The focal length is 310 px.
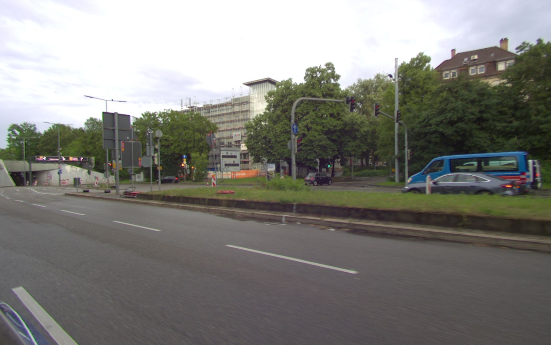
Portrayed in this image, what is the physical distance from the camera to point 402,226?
828 centimetres

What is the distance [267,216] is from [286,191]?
18.2 feet

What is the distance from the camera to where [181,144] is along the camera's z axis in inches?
2453

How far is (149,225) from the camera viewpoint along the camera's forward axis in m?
10.4

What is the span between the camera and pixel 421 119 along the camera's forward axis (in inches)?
1141

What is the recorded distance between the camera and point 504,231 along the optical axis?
689 centimetres

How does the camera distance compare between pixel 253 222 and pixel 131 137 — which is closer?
pixel 253 222

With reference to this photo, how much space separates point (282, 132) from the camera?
49.9 meters

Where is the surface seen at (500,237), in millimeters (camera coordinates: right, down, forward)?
(4770, 1341, 6670)

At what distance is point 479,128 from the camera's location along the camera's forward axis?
26249 millimetres

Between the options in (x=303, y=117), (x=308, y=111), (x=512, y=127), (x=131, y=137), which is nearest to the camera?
(x=131, y=137)

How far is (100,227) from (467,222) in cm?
1052

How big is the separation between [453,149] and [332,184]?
2215 cm

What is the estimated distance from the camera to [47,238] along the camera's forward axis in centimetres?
863

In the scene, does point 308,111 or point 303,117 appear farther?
point 303,117

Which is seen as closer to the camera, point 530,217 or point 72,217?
point 530,217

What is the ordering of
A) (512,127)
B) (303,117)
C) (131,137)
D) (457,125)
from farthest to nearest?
(303,117) → (457,125) → (512,127) → (131,137)

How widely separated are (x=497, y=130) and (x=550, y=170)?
4.59 metres

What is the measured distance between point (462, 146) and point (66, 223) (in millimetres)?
30237

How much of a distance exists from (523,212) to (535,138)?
23112 mm

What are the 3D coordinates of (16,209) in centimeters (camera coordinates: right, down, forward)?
(-1497, 207, 1824)

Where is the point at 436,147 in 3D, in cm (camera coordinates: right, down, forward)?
(1423, -219, 2785)

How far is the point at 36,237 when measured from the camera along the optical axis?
8.76 m
